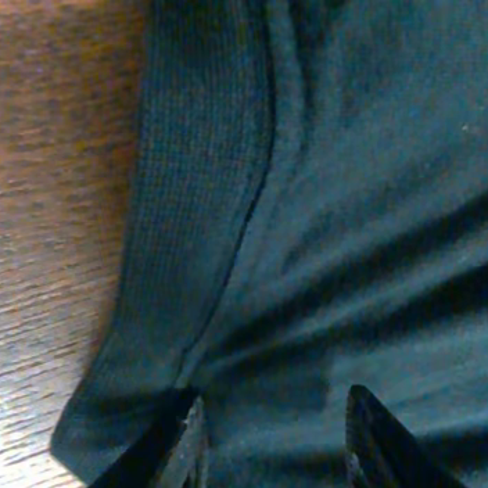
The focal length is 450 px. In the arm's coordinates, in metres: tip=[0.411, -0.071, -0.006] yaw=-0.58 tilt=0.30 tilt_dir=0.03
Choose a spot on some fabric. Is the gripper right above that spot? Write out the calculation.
Fabric: at (424, 221)
Spot straight below the gripper: (266, 393)
Gap right in the picture ≈ 0.037 m
Gap up in the picture ≈ 0.037 m
Picture right, in the arm's axes = (cos(yaw), sin(yaw)) = (cos(-0.58), sin(-0.58)) = (0.836, -0.548)
Picture up, in the arm's axes = (-sin(yaw), cos(yaw)) = (0.548, 0.836)
Move = gap right * picture right + gap up * picture up = 0.037 * (0.836, -0.548) + 0.037 * (0.548, 0.836) = (0.051, 0.011) m
Target = tip + move = (0.411, -0.071) + (0.051, 0.011) = (0.462, -0.060) m
Length of the move = sqrt(0.051^2 + 0.011^2) = 0.052 m
Lined up (within 0.02 m)? 0.052 >= 0.02, so no
